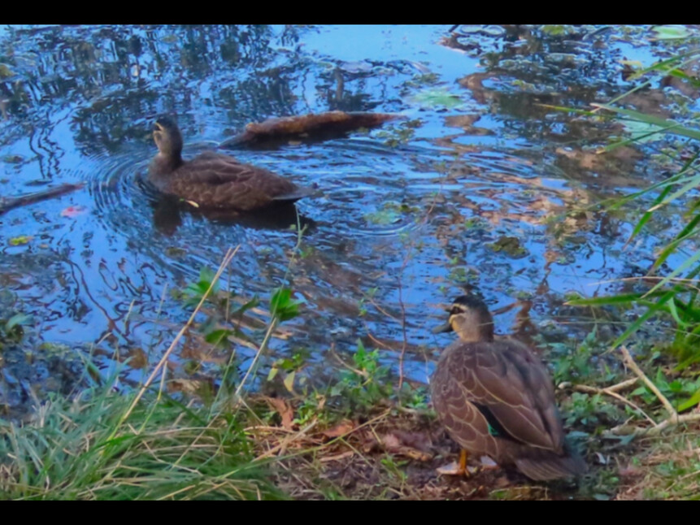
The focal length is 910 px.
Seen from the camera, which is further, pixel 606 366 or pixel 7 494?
pixel 606 366

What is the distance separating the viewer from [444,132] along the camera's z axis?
24.8 ft

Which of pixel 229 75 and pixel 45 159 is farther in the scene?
pixel 229 75

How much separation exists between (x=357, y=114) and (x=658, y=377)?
398 cm

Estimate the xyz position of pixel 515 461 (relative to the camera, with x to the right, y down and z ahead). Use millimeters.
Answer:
(701, 844, 3851)

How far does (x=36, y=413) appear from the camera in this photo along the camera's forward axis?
400cm

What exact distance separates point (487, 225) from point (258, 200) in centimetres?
168

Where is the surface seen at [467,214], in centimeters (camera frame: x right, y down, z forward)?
(85, -34, 651)

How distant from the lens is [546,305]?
5.53 meters

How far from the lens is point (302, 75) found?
8493 millimetres

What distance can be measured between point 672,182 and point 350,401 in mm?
1817

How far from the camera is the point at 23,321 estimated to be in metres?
5.23

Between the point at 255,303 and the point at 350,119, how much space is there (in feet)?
12.5

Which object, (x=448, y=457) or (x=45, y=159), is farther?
(x=45, y=159)

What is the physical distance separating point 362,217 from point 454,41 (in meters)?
3.60

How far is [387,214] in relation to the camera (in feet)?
21.5

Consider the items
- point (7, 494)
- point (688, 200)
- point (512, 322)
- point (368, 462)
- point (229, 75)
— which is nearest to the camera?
point (7, 494)

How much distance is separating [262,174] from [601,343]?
2.91 metres

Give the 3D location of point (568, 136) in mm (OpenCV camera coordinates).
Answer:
(1800, -1034, 7462)

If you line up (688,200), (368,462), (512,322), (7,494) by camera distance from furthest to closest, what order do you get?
(688,200) → (512,322) → (368,462) → (7,494)

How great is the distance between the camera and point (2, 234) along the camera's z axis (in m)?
6.18

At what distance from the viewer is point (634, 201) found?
6.65m

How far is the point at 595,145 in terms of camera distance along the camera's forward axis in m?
7.32
